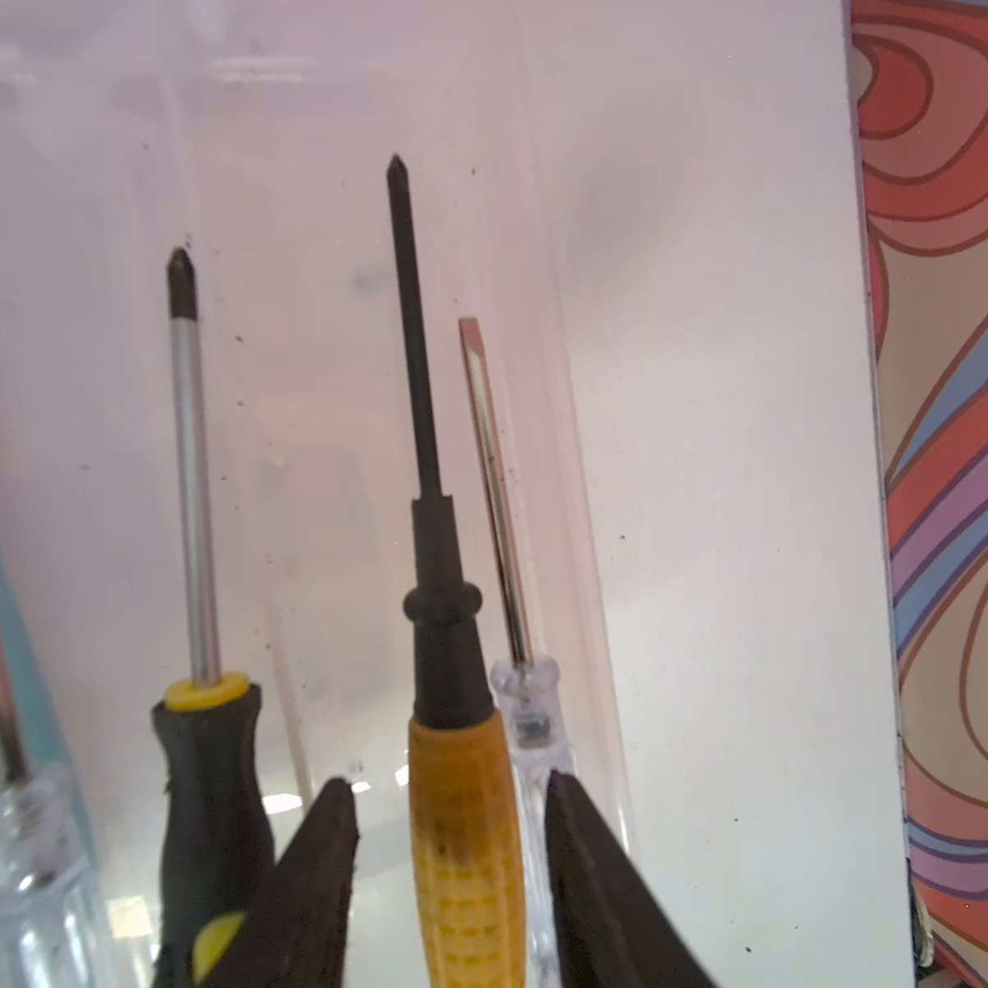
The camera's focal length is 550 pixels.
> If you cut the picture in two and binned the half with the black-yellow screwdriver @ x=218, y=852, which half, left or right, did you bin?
left
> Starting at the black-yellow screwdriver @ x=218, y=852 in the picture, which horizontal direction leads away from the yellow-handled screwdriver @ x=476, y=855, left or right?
left
